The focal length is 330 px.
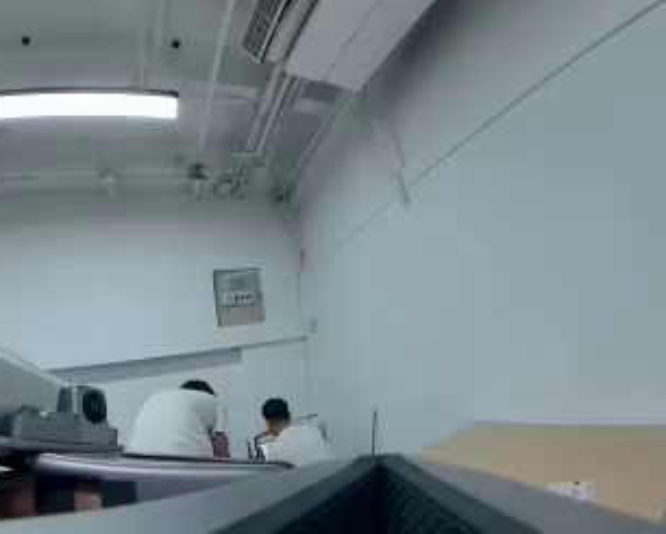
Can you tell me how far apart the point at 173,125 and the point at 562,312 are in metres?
2.858

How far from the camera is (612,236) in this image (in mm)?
890

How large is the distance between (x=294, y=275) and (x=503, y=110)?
7.730ft

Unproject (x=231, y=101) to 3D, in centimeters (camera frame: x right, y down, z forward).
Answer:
(-73.8, -119.3, 226.4)

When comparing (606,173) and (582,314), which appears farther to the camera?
(582,314)

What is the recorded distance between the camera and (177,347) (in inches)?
103.93

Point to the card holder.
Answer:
(571,493)

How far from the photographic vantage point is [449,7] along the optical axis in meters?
1.482

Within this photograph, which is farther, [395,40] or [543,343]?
[395,40]

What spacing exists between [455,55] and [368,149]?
82.4 cm

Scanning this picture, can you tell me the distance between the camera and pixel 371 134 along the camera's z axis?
6.984ft

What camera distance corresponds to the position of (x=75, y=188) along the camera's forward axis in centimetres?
264.1

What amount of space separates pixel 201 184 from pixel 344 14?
6.717 feet

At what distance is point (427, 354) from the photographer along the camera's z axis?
67.79 inches

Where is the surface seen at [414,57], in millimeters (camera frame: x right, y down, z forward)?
(450, -1247, 1765)

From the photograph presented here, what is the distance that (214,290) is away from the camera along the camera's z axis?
2.888 metres

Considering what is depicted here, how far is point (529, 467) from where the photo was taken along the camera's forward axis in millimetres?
787

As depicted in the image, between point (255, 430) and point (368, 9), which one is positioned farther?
point (255, 430)
